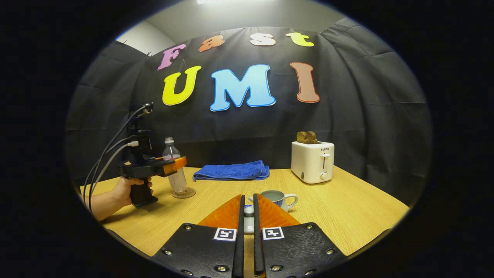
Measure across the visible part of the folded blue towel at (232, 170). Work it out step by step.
Actual size ≈ 33.7 cm
Opposite edges: (197, 171), (269, 170)
Apparent size = √((269 − 197)² + (171 − 170)²) = 72 px
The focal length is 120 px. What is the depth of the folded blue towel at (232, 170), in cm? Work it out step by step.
Depth = focal length × actual size ÷ apparent size = 120 × 33.7 ÷ 72 = 56.2 cm
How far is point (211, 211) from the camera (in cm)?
27.8
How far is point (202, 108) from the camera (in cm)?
62.8
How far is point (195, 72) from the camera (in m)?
0.614
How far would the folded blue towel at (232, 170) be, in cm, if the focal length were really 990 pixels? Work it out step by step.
Depth = focal length × actual size ÷ apparent size = 990 × 33.7 ÷ 72 = 463.4 cm
